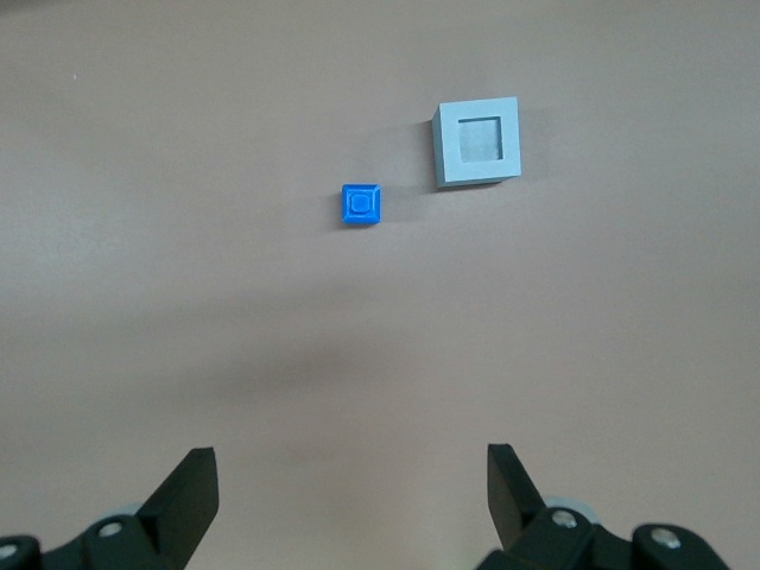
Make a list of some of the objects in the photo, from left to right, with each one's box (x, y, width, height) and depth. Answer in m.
blue cube: [342, 184, 39, 40], 0.541 m
light blue square block: [432, 97, 89, 91], 0.539 m

